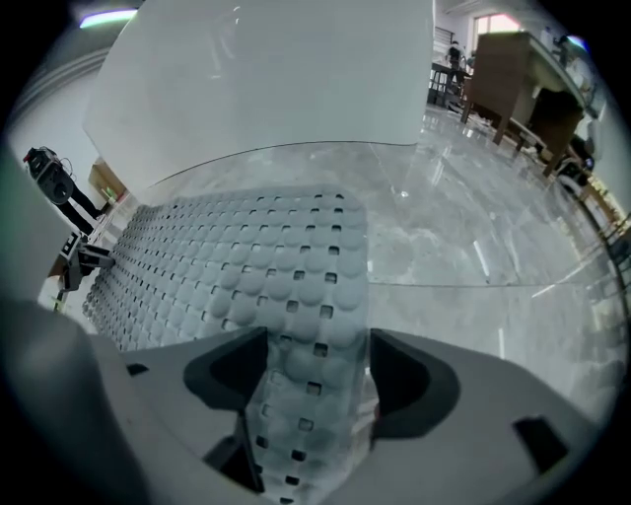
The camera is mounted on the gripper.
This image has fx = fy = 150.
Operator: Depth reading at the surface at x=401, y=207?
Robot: 0.170 m
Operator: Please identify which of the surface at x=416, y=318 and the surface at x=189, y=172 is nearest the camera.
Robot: the surface at x=416, y=318
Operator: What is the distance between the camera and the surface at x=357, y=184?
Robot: 0.201 m
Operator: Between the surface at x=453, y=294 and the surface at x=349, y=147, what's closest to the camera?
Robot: the surface at x=453, y=294
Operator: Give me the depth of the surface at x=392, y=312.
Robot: 0.111 m
